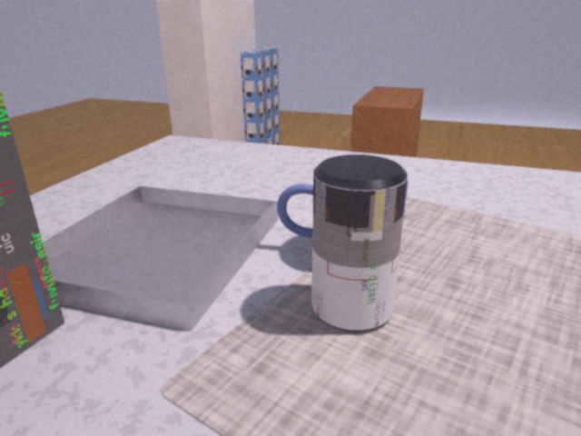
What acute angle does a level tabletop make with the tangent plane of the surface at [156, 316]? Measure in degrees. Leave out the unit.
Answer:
90
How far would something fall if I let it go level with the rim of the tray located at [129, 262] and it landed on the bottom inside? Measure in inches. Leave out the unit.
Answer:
0.8
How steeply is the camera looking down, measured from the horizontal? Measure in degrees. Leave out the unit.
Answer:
25
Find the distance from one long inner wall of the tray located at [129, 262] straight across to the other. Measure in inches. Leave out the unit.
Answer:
7.0
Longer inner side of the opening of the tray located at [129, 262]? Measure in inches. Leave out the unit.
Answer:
8.0
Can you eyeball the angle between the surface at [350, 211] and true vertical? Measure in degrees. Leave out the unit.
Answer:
0
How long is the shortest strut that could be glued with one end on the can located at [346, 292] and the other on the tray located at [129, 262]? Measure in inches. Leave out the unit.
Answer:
3.2
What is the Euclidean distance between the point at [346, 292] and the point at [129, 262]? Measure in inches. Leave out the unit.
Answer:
8.9
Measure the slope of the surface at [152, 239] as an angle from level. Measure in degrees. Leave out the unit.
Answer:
0
